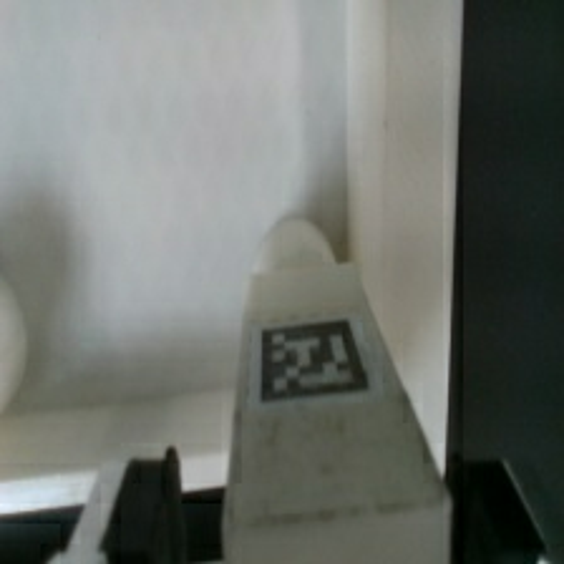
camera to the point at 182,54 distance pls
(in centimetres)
Close to 12.9 centimetres.
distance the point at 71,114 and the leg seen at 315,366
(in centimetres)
It comes to 9.8 centimetres.
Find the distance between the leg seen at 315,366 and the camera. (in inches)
Roughly 3.3 inches.
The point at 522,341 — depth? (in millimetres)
The point at 522,341 sits about 153 millimetres away.
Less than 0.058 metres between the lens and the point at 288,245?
No
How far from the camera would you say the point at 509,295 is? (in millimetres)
Approximately 150 millimetres.
